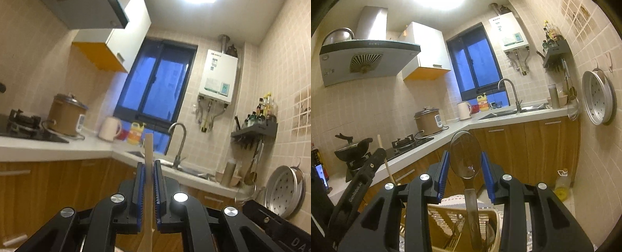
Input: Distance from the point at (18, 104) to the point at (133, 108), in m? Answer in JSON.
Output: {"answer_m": 1.22}
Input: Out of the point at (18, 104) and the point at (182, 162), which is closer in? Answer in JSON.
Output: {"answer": "point at (18, 104)"}
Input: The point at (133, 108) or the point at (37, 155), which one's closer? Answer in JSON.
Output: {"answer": "point at (37, 155)"}
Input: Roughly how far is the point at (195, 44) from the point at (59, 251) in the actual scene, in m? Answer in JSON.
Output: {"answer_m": 2.03}
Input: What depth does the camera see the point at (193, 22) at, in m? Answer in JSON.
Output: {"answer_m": 1.54}
